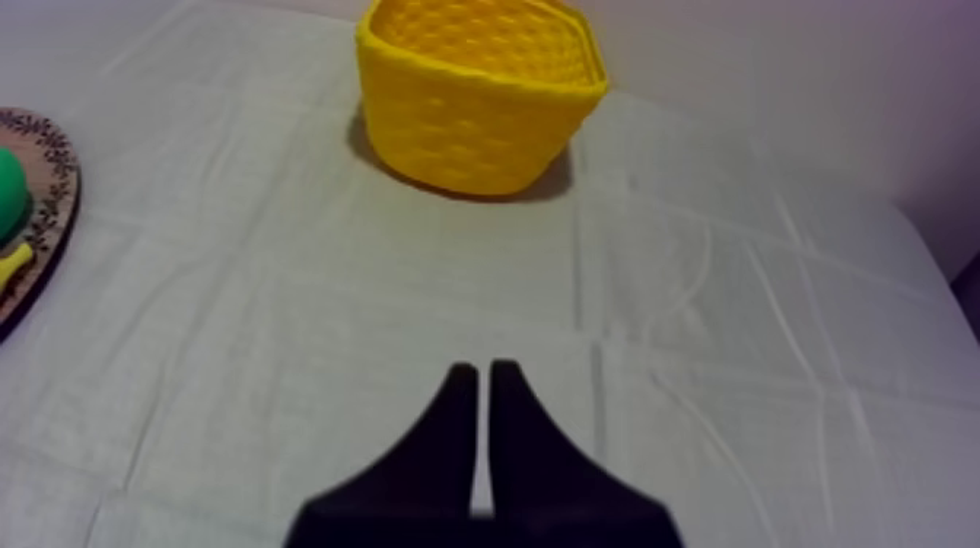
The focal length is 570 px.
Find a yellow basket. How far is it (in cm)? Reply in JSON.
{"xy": [484, 85], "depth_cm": 33.1}
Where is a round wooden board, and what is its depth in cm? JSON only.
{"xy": [32, 136], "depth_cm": 31.8}
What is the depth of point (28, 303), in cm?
24.5
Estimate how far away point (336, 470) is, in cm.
24.9
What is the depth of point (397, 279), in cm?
33.9
